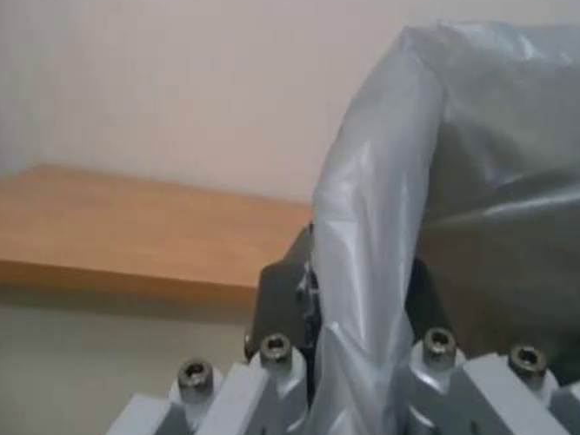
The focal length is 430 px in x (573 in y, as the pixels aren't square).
(1) In this photo, does point 372,42 lie less than 110cm from the point the shot was taken from?
Solution: yes
(2) What's the distance to point 157,110 from the camera position in cm?
Solution: about 61.7cm
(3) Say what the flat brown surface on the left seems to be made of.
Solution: It seems to be made of wood or a wood-look laminate.
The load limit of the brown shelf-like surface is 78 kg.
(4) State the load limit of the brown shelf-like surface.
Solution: 78 kg
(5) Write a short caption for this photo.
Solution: A robot gripper holds a translucent bag in front of a pale wall.
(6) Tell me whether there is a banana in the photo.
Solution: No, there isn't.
(7) Which one's further back, point 132,290 or the table at 87,225?
Solution: the table at 87,225
